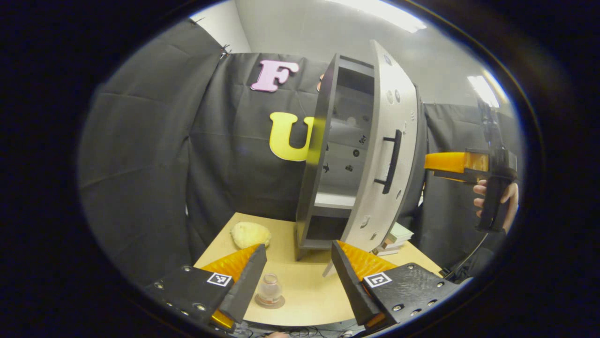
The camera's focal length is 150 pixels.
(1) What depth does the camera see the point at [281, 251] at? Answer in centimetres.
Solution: 62.2 cm
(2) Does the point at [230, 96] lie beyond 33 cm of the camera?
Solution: yes
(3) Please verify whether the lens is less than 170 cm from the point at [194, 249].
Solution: yes
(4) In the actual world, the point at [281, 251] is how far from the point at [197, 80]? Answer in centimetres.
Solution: 125.6 cm
